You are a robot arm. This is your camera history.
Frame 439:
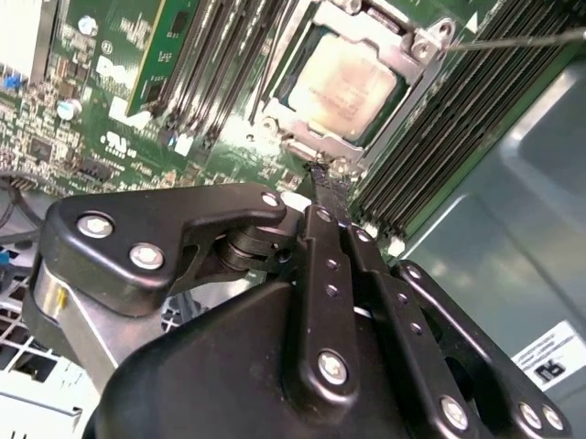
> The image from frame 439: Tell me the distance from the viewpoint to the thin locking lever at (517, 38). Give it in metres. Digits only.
0.170
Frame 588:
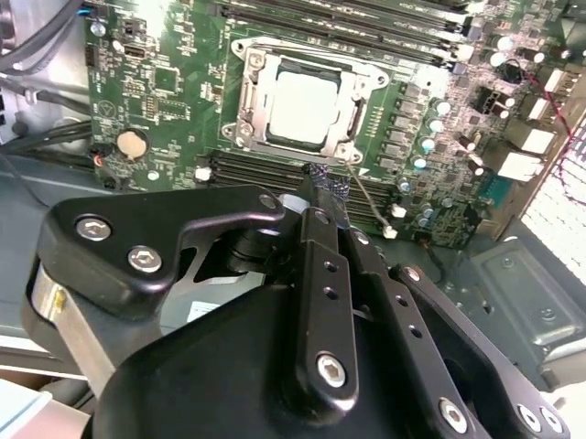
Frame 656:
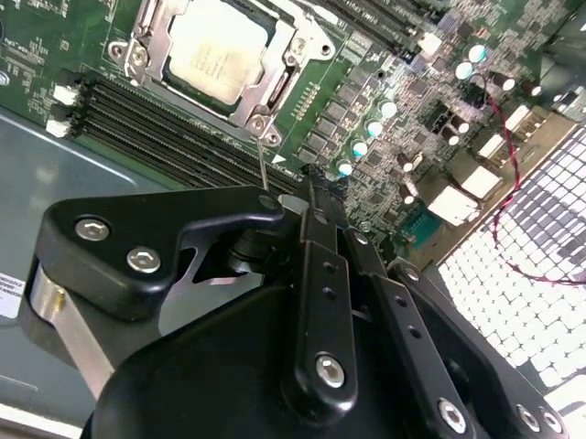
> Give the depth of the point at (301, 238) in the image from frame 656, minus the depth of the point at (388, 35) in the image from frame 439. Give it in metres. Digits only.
-0.061
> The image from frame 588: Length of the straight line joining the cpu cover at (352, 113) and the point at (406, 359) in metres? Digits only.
0.200
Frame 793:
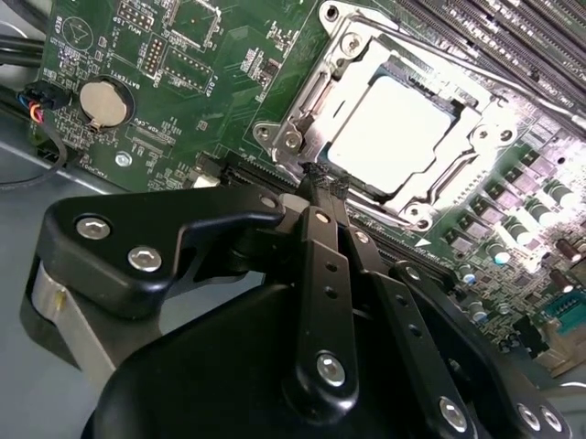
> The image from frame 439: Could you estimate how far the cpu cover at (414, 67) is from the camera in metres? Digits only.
0.173
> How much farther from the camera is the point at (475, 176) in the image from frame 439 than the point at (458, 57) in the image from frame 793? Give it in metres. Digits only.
0.060
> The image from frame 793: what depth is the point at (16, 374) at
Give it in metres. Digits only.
0.263
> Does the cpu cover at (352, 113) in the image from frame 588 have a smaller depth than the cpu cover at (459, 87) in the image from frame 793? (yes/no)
no
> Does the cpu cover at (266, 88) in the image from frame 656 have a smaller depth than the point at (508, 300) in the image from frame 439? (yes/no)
no
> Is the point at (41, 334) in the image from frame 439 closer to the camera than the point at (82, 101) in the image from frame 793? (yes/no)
yes
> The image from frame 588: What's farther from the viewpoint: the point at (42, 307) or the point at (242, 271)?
point at (242, 271)
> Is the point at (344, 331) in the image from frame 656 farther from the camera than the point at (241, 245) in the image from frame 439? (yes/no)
no
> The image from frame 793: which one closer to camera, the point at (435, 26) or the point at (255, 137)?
point at (435, 26)
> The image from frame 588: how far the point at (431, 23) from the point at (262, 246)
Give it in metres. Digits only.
0.191
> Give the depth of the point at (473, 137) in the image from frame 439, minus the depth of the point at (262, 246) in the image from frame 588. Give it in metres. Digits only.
0.085
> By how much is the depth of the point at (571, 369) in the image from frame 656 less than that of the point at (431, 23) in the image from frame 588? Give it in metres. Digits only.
0.094
